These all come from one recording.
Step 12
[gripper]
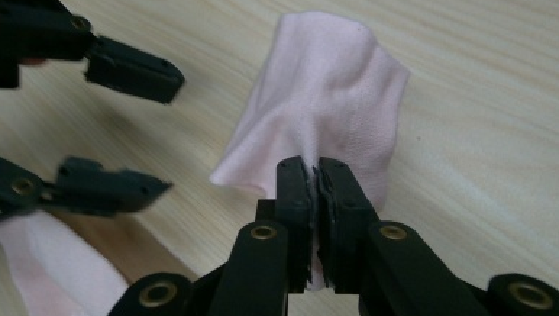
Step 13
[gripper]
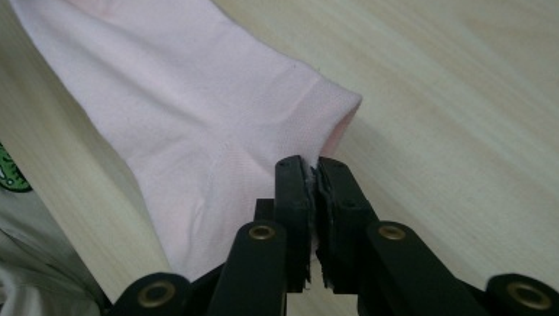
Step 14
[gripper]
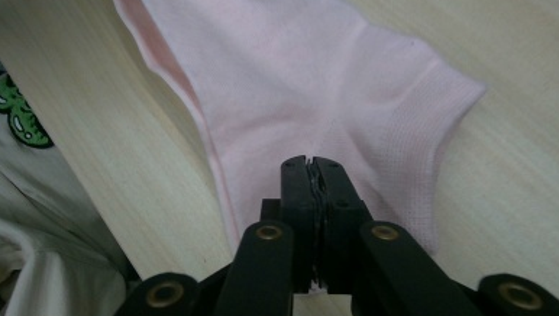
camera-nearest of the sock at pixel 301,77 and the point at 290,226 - the point at 290,226
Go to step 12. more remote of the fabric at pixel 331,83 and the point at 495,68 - the point at 495,68
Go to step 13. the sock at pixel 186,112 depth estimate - 11 centimetres
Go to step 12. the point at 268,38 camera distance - 19 centimetres
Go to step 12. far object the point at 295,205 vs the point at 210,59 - the point at 210,59
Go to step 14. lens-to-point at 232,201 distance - 10 centimetres
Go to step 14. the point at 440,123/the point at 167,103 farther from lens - the point at 167,103
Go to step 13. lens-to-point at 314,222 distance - 8 centimetres
